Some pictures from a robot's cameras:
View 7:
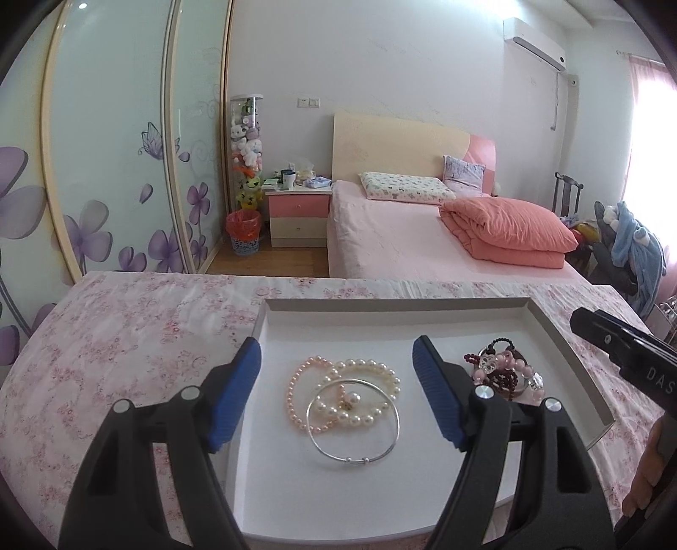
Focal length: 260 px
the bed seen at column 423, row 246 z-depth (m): 1.1
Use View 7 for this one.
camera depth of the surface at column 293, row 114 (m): 1.7
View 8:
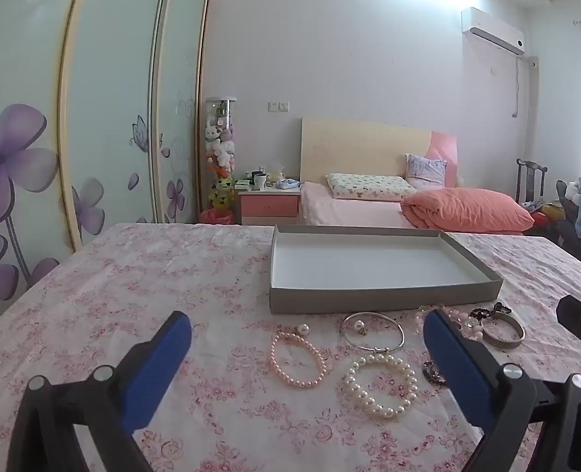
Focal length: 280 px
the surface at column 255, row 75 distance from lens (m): 2.1
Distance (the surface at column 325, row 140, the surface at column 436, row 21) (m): 1.7
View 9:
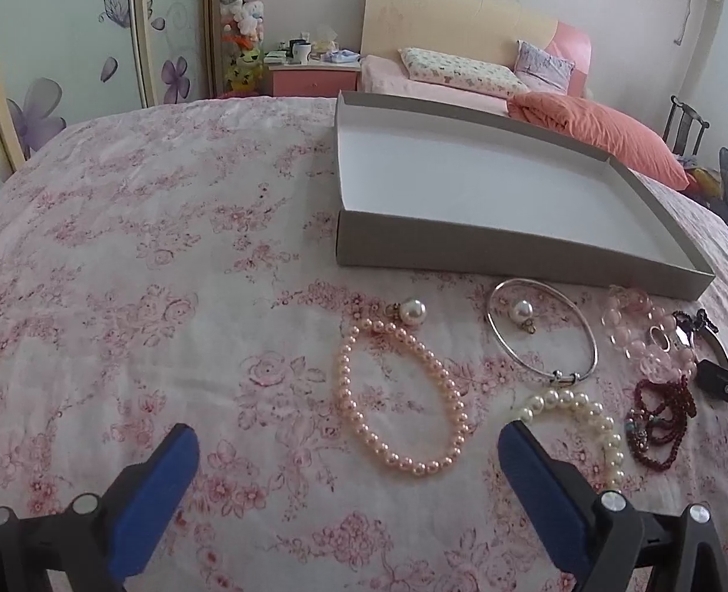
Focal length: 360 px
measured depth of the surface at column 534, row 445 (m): 0.1
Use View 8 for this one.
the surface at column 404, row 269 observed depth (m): 0.4
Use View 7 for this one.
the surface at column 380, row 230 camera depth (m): 1.2
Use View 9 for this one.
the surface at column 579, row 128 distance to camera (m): 1.0
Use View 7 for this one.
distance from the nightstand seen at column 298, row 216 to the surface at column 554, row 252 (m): 1.7
